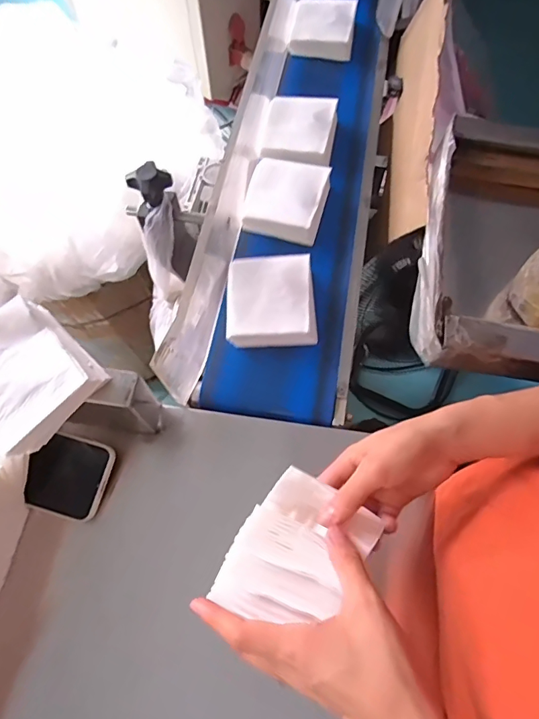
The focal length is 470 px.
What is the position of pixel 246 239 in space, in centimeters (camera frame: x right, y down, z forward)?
(-2.9, -15.2, 58.9)

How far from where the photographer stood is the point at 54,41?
998 millimetres

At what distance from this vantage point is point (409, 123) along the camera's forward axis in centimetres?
61.3

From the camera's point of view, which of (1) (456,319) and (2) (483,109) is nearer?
(1) (456,319)

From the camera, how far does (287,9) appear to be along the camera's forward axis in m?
0.707

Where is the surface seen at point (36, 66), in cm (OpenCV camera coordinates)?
(-48.2, -60.9, 98.0)

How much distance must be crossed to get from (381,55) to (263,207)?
389mm

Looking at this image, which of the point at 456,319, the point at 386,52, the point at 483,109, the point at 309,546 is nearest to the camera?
the point at 309,546

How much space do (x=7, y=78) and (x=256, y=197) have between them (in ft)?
2.447

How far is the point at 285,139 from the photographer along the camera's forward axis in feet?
2.002

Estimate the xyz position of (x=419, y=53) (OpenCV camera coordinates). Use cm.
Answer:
(20.8, -42.4, 63.4)

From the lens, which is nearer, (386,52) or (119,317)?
(386,52)

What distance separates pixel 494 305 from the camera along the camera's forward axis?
536 millimetres

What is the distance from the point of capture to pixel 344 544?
1.201 feet

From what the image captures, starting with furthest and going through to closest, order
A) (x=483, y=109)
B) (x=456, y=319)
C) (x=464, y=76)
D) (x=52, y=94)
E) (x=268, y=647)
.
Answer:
(x=483, y=109)
(x=464, y=76)
(x=52, y=94)
(x=456, y=319)
(x=268, y=647)

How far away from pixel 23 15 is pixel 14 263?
0.638 m

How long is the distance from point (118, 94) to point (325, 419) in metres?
0.793

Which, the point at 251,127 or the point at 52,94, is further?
the point at 52,94

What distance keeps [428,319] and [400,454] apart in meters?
0.155

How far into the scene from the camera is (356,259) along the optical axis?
57.8 cm

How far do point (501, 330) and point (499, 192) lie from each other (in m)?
0.254

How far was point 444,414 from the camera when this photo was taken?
385 millimetres

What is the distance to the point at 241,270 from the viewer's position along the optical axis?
52.1 cm
